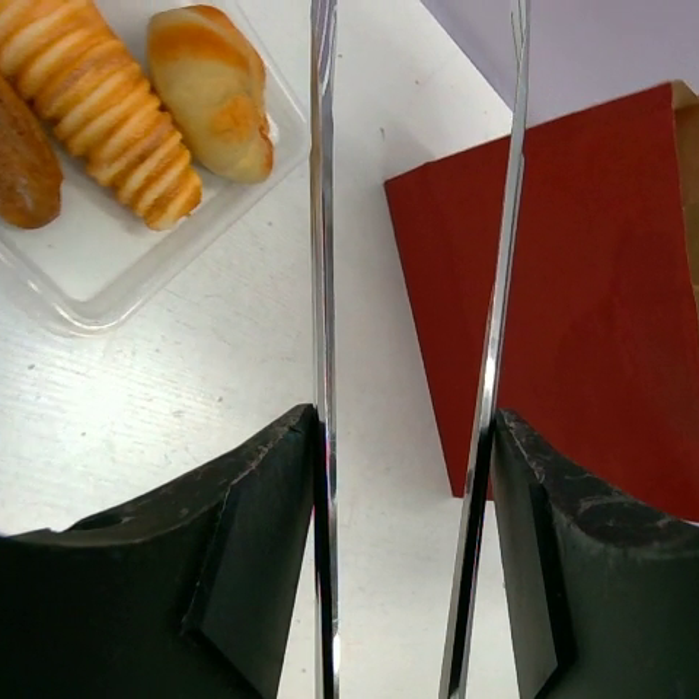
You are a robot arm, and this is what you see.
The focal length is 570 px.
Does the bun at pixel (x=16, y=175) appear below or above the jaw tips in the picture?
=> above
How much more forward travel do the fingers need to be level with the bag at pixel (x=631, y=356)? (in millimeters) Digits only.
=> 170
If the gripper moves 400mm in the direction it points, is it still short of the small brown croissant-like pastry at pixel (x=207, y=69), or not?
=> no
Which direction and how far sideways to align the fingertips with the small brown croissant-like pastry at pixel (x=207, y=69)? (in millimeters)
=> 124 left
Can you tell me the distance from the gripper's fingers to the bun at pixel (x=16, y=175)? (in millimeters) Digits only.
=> 275
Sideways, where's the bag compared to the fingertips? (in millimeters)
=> 148 right
